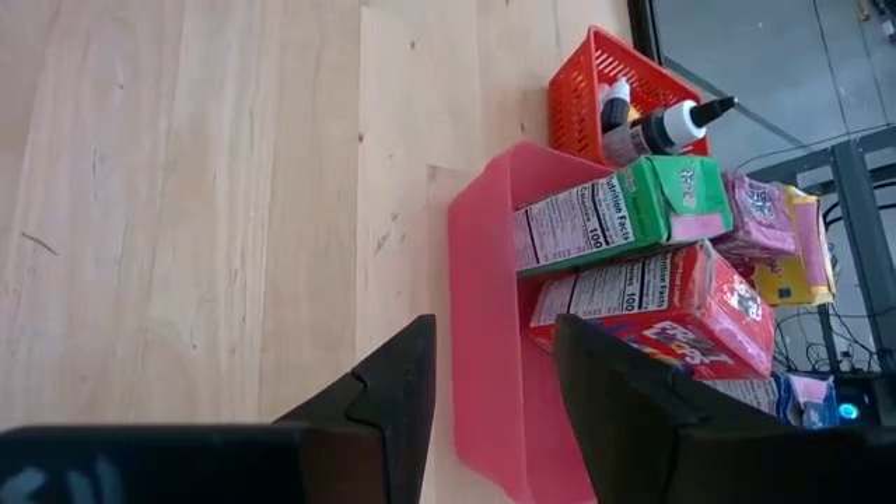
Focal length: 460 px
The red box @ (x=657, y=303), as compared with the pink tray @ (x=485, y=322), is found further to the right in the image.
Best lateral move for the gripper to line up with the green box @ (x=618, y=217): right.
Vertical direction in the photo, the pink tray @ (x=485, y=322) to the green box @ (x=618, y=217): up.
The green box @ (x=618, y=217) is the target; the vertical direction the red box @ (x=657, y=303) needs to travel in the image is up.
